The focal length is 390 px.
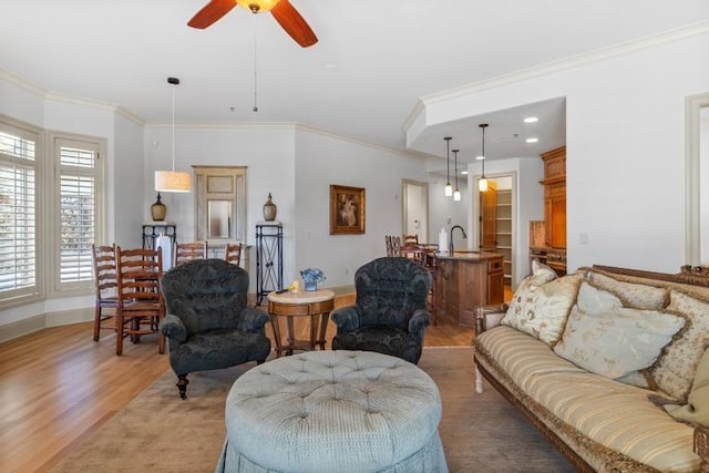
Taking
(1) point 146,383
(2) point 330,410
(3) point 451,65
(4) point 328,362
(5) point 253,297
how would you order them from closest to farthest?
(2) point 330,410 < (4) point 328,362 < (1) point 146,383 < (3) point 451,65 < (5) point 253,297

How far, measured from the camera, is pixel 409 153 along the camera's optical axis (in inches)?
334

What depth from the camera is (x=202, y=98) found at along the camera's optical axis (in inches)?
200

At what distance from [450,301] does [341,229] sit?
257 centimetres

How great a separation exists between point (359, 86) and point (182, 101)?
7.87 ft

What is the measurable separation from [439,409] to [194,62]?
13.0 feet

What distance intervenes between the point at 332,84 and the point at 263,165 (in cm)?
216

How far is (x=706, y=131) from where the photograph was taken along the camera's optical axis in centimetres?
327

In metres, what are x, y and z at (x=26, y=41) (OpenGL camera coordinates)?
(-3.02, 1.79, -3.60)

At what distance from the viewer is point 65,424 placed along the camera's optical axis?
8.26 feet

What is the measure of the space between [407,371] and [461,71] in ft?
11.1

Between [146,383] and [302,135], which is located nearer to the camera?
[146,383]

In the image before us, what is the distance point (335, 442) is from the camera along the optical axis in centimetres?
149

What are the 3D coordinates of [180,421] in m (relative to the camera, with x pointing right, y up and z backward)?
(-1.13, -1.20, -2.54)

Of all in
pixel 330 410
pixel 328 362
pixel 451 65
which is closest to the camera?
pixel 330 410

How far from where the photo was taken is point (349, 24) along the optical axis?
327 centimetres

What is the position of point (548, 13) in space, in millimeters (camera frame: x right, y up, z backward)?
(1538, 1761, -3102)

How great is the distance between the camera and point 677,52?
3385 mm

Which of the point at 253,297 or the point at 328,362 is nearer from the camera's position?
the point at 328,362

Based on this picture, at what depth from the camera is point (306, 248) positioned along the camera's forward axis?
257 inches

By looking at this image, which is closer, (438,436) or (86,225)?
(438,436)

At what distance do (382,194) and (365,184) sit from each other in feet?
1.80

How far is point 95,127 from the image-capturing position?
530 cm
